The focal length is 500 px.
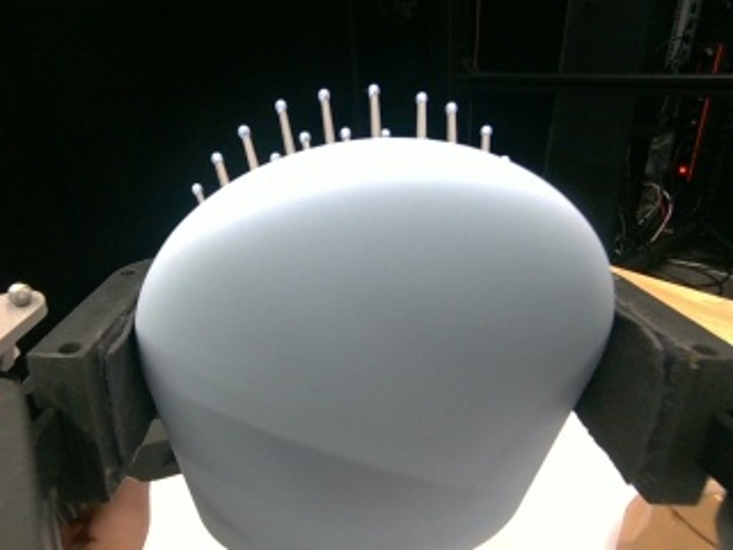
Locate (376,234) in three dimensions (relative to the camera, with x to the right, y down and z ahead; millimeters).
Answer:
(1, -5, 64)

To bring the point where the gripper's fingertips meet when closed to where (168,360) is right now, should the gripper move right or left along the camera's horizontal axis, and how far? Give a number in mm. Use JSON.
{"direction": "left", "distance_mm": 27}

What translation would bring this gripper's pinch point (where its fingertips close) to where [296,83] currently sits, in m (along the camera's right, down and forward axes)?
(-0.170, -0.473, 1.089)

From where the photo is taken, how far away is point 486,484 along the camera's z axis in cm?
8.4

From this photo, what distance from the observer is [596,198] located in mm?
1454

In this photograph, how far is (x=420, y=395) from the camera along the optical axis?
0.073m

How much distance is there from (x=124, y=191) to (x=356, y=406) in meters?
1.074

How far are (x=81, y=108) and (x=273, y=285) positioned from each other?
3.375 feet

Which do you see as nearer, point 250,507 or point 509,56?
point 250,507

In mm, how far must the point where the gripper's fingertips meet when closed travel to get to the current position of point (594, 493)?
235

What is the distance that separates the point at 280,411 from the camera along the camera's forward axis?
7.1 centimetres

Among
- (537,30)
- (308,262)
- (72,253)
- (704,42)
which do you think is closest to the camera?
(308,262)

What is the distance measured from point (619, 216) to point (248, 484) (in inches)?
70.36

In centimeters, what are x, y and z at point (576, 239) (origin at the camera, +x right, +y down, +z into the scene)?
(2.9, -0.5, 7.2)

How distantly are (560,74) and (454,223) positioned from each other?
4.201 ft

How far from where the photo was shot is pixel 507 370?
0.242 ft

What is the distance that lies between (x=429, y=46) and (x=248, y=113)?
559 mm

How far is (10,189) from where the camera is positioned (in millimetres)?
846

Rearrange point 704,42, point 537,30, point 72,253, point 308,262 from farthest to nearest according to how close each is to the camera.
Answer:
point 704,42 → point 537,30 → point 72,253 → point 308,262

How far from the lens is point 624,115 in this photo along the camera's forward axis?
1359 mm

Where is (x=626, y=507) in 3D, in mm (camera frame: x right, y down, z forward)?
(124, 111, 249)

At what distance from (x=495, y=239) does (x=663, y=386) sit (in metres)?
0.032

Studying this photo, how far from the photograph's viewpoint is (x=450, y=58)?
1345mm

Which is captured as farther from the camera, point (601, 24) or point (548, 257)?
point (601, 24)

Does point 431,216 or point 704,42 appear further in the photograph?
point 704,42

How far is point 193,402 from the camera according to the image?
0.073 meters

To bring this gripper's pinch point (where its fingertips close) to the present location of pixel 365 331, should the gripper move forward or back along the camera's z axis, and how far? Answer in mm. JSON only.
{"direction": "back", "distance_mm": 45}
